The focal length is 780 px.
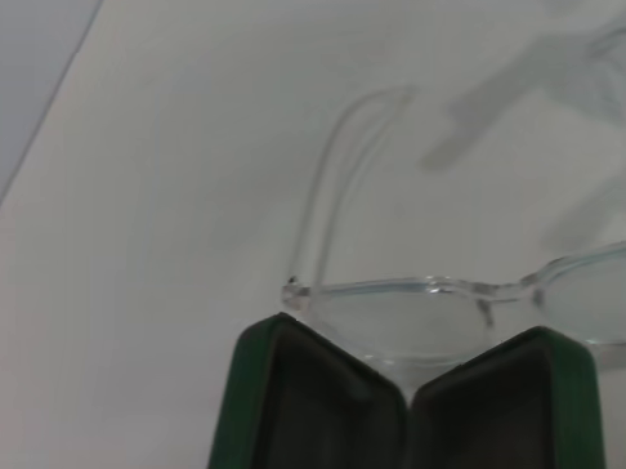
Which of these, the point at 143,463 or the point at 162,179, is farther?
the point at 162,179

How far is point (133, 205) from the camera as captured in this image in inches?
15.87

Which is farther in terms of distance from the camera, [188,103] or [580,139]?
[188,103]

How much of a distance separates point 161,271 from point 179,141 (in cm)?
8.7

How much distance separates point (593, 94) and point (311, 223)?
0.405ft

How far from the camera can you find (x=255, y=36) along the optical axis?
1.466 feet

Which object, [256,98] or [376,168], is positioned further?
[256,98]

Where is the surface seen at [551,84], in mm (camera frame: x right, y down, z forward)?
(97, -61, 325)

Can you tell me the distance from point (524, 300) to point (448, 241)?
42 millimetres

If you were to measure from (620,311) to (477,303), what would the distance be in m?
0.05

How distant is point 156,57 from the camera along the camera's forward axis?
1.585 feet

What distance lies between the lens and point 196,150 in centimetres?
40.7

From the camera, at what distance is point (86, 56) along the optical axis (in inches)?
20.54

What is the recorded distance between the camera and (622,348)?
9.62 inches

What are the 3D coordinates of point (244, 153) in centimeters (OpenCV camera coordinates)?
(-3.4, -4.0, 38.9)

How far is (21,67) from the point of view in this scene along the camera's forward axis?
0.48 meters

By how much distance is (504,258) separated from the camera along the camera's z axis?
0.28 m

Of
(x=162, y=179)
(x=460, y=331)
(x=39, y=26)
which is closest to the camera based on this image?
(x=460, y=331)

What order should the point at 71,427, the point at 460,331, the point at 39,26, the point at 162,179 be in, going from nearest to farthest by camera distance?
the point at 460,331, the point at 71,427, the point at 162,179, the point at 39,26

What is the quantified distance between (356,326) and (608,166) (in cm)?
10.8

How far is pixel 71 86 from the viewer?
50.5cm

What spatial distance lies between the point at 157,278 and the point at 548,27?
0.21 meters

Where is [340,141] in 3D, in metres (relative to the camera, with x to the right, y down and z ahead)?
(0.013, -0.043, 0.362)
